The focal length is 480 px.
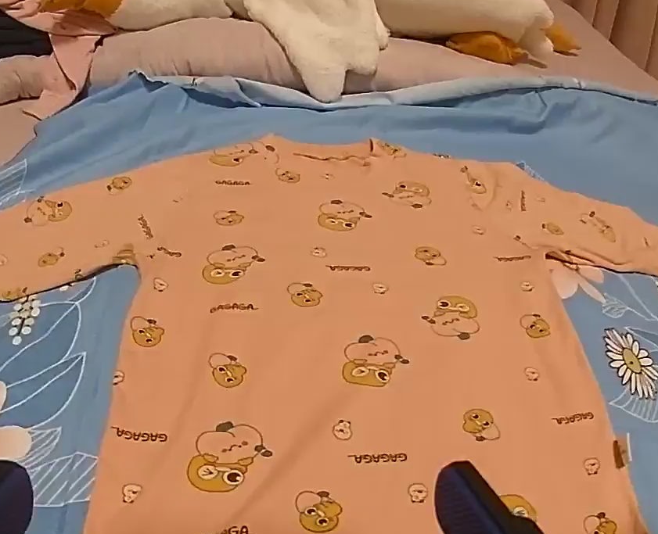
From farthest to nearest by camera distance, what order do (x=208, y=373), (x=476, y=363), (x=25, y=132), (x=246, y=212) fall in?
(x=25, y=132) → (x=246, y=212) → (x=476, y=363) → (x=208, y=373)

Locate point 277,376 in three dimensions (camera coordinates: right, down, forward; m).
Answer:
(-0.032, 0.070, 0.299)

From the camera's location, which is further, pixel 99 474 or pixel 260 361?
pixel 260 361

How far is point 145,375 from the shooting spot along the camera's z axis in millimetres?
286

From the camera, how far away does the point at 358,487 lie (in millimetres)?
248

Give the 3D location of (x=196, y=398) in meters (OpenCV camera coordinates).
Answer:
(-0.080, 0.081, 0.279)

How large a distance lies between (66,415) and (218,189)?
0.842 feet

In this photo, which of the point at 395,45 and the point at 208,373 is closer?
the point at 208,373

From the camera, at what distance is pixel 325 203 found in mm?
445

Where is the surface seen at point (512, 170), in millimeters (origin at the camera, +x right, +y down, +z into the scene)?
(214, -115, 521)

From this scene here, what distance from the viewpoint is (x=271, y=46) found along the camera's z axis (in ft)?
1.951

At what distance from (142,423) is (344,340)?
145mm

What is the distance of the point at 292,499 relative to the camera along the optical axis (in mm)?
238

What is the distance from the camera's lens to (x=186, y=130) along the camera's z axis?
51.0 cm

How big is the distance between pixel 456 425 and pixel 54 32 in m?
0.715

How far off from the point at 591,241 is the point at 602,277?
0.175ft

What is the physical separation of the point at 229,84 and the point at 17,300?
371 mm

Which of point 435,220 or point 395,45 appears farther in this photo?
point 395,45

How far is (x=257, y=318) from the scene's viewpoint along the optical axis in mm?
333

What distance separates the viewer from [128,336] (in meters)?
0.306

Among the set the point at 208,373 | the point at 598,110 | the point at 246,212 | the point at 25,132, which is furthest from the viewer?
the point at 598,110

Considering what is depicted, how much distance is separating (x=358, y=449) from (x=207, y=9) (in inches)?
26.67

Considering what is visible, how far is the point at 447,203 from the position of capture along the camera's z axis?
471 mm
